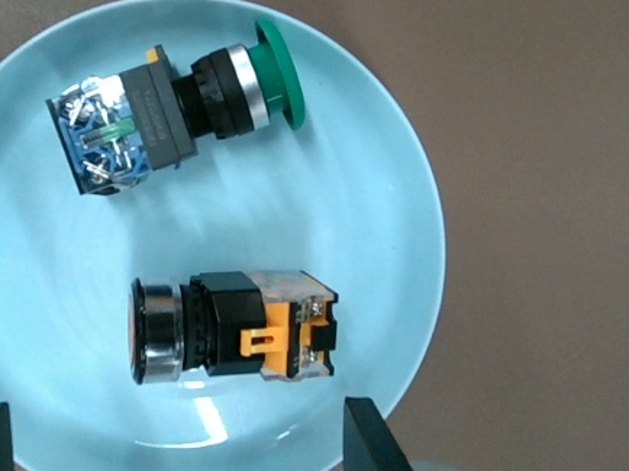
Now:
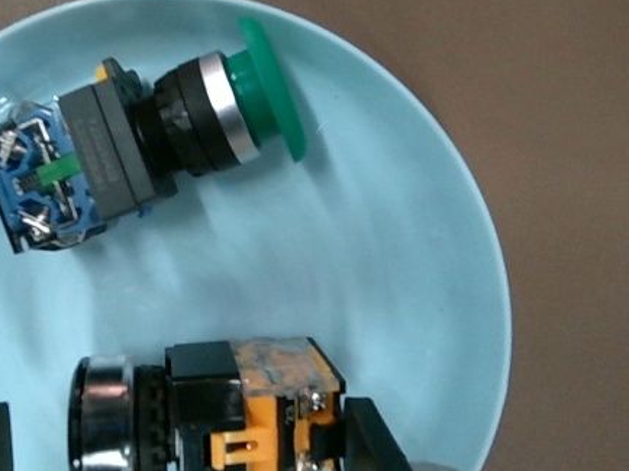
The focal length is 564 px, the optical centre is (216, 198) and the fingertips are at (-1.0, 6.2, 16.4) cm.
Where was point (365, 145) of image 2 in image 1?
[341, 121]
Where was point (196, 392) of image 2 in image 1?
[228, 300]
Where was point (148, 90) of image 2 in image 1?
[179, 71]
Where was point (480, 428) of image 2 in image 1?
[420, 336]
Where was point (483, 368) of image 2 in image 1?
[423, 292]
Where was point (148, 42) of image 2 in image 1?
[176, 34]
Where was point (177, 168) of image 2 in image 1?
[207, 132]
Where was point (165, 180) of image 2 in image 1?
[194, 142]
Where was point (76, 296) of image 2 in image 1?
[112, 235]
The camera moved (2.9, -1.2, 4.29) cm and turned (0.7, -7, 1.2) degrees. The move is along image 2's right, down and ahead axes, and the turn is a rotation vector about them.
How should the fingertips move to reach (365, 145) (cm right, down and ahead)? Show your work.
Match in image 1: (341, 121)
Lens distortion: small
Corrected for the turn = (341, 121) rotated by (-0.7, 7, -1.2) degrees = (414, 122)
Parallax in x = 414 − 365 = 49 px
Pixels from centre = 414 − 216 = 198 px
Depth = (focal length × move right − pixels from centre × move ahead) ÷ parallax = (564 × 2.9 − 198 × 4.29) ÷ 49 = (1635.6 − 849.42) ÷ 49 = 786.18 ÷ 49 = 16.0 cm
Right of the camera = (x − centre x) × depth ÷ focal length = (365 − 216) × 16.0 ÷ 564 = 4.2 cm
Down from the camera = (y − centre y) × depth ÷ focal length = (145 − 198) × 16.0 ÷ 564 = -1.5 cm
From the fingertips = (right, down, depth) − fingertips = (4.2, -1.5, 16.0) − (-1.0, 6.2, 16.4) = (5.2, -7.7, -0.4) cm
If I closed now, would that point be between the fingertips? no
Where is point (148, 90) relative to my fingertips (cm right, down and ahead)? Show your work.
Match in image 1: (179, 71)
Lens distortion: small
Corrected for the turn = (179, 71) rotated by (-0.7, 7, -1.2) degrees = (245, 78)
Parallax in x = 245 − 148 = 97 px
Pixels from centre = 245 − 216 = 29 px
Depth = (focal length × move right − pixels from centre × move ahead) ÷ parallax = (564 × 2.9 − 29 × 4.29) ÷ 97 = (1635.6 − 124.41) ÷ 97 = 1511.19 ÷ 97 = 15.6 cm
Right of the camera = (x − centre x) × depth ÷ focal length = (148 − 216) × 15.6 ÷ 564 = -1.9 cm
Down from the camera = (y − centre y) × depth ÷ focal length = (90 − 198) × 15.6 ÷ 564 = -3.0 cm
From the fingertips = (right, down, depth) − fingertips = (-1.9, -3.0, 15.6) − (-1.0, 6.2, 16.4) = (-0.9, -9.2, -0.8) cm
If I closed now, would that point be between the fingertips? no
